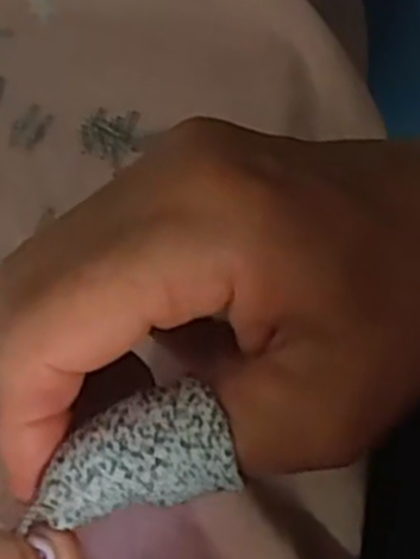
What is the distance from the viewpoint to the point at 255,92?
1.015 ft

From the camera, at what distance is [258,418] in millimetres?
193

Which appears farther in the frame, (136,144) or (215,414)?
(136,144)

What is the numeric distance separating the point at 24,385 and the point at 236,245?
0.165 ft

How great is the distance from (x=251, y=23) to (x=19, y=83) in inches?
3.31

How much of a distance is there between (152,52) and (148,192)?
0.151 meters

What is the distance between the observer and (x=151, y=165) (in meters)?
0.191

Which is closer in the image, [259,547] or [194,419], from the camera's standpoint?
[194,419]

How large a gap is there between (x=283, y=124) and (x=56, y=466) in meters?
0.156

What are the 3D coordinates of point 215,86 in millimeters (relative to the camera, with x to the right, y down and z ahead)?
(2, -66, 311)

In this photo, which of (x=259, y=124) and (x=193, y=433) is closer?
(x=193, y=433)

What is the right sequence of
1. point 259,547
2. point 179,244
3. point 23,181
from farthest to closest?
point 23,181 > point 259,547 > point 179,244

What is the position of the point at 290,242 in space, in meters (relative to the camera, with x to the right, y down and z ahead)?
(0.016, -0.007, 0.180)

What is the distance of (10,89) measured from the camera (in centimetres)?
32.0

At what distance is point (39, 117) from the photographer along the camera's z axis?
31.5cm

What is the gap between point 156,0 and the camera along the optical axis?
0.328 meters

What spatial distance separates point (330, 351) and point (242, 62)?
152mm

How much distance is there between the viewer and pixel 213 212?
0.177 m

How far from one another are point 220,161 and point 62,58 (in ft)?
0.528

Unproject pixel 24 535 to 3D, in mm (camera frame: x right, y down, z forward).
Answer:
(-38, 53, 201)

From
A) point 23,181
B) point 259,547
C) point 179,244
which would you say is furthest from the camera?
point 23,181

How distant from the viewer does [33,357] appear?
0.599 ft

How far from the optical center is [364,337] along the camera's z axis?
189 mm
